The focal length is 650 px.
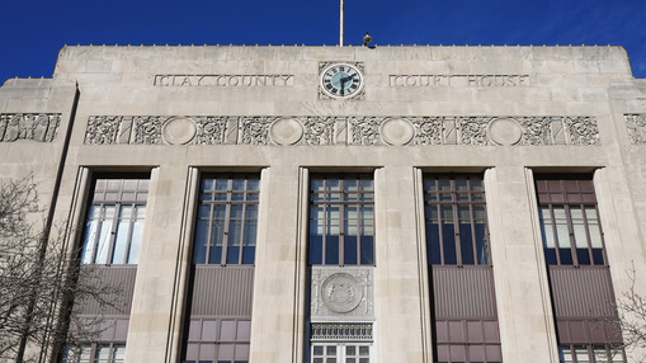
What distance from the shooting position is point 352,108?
79.6 feet

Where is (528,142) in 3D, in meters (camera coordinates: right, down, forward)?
(7.52, -1.41, 23.53)

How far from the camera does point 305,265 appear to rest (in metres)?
21.8

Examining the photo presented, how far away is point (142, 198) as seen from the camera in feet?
76.9

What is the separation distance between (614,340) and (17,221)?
18894 mm

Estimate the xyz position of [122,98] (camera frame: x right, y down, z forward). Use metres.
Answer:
(-7.51, -3.12, 24.63)

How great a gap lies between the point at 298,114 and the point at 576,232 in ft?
35.5

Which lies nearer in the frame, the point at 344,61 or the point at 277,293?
the point at 277,293

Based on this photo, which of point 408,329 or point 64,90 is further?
point 64,90

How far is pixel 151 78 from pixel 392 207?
34.4 feet

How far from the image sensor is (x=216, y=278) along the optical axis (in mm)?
21954

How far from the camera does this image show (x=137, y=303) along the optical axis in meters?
21.1

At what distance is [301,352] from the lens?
20473 millimetres

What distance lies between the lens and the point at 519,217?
22278 mm

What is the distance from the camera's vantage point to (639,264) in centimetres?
2125

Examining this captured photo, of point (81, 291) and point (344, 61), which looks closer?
point (81, 291)

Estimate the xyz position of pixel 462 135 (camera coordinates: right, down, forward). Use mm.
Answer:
(5132, -1702, 23728)

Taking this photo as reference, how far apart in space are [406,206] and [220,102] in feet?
26.2

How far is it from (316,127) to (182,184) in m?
5.26

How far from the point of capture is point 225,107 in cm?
2433

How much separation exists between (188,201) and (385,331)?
26.8 feet
